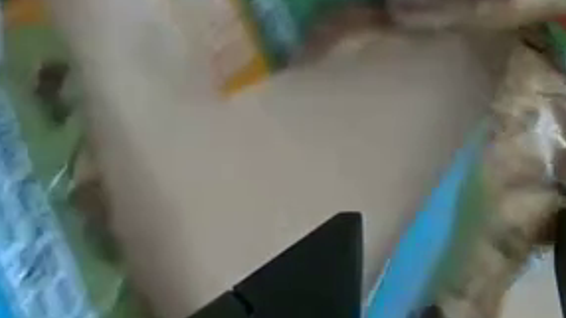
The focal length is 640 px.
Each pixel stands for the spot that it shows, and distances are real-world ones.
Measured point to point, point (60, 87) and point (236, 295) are 0.072 m apart.
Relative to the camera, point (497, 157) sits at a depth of 0.105 m.
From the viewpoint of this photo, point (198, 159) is 0.138 m away.
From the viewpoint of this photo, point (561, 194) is 0.102 m away.
